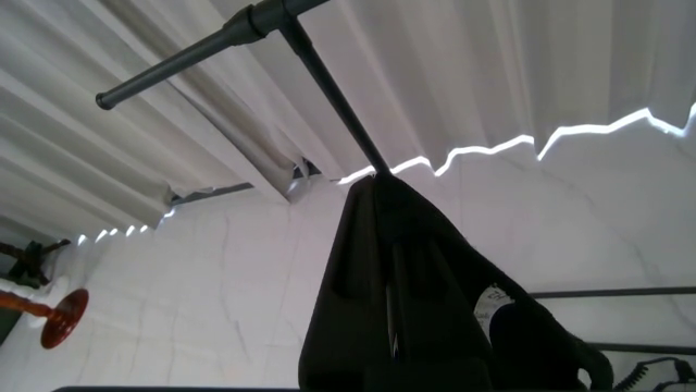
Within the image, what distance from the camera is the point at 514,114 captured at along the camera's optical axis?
1346mm

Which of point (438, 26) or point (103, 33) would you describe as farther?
point (103, 33)

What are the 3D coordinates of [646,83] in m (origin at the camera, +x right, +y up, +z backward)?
(0.993, 0.380, -1.158)

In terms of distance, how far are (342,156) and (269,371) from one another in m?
0.985

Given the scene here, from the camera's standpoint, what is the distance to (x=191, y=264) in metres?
2.004

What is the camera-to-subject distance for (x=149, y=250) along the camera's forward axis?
7.443ft

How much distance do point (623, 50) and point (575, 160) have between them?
0.388 metres

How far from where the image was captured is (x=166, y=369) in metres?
1.670

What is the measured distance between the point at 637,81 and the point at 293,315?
1527mm

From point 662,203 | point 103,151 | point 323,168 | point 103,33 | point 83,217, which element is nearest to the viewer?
point 662,203

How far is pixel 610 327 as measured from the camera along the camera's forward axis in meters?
0.993

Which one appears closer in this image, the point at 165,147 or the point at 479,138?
the point at 479,138

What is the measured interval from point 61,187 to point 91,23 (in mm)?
1295

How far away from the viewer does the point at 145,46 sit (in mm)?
1290

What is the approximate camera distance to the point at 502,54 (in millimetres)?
1150

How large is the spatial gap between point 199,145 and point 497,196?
142.6cm

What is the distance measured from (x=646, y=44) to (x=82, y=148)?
8.336ft

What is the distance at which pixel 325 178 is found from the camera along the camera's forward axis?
186.2cm

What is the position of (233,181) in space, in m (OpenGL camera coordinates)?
(-0.652, 0.096, -2.031)

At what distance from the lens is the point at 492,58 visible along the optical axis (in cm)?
116.8

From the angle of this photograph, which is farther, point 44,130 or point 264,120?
point 44,130

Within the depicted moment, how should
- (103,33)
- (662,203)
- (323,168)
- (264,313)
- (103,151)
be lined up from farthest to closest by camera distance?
(103,151) → (323,168) → (264,313) → (103,33) → (662,203)

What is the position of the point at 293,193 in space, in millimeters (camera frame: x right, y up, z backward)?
(-290, 25, -1919)
